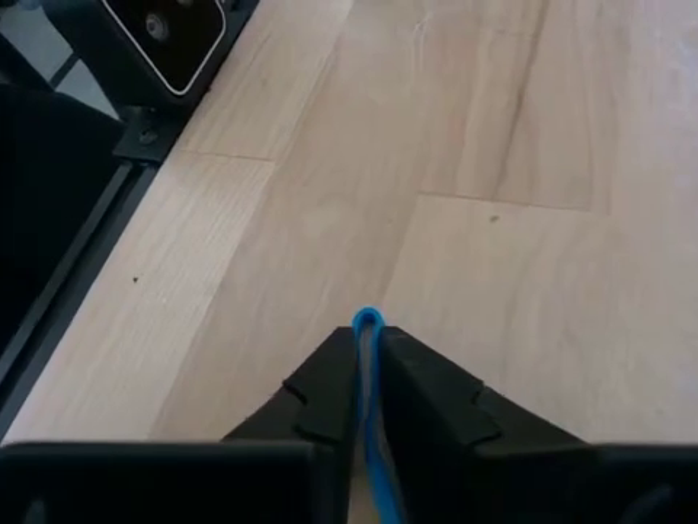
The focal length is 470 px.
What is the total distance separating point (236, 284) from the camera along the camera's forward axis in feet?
0.390

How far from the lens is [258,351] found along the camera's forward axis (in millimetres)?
112

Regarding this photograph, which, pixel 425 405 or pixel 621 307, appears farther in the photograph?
pixel 621 307

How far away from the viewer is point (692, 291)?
0.310ft

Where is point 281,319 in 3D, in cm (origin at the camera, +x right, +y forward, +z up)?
(-1.7, 11.4, -1.4)

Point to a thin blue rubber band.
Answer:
(364,382)

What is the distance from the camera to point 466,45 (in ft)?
0.452

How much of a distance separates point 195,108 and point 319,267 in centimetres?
7.6

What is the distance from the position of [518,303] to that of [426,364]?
0.030m

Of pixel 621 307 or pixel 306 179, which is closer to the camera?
pixel 621 307

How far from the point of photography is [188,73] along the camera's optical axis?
0.488 ft

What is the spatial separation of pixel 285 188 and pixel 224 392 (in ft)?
0.185

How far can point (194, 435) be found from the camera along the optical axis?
0.103 m

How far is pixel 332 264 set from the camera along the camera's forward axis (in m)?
0.117

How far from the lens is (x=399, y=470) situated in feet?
0.295

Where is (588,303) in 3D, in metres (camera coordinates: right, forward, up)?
(0.050, 0.102, -0.009)

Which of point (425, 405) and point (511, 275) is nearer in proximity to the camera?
point (425, 405)

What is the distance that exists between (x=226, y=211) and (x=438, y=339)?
0.068 m
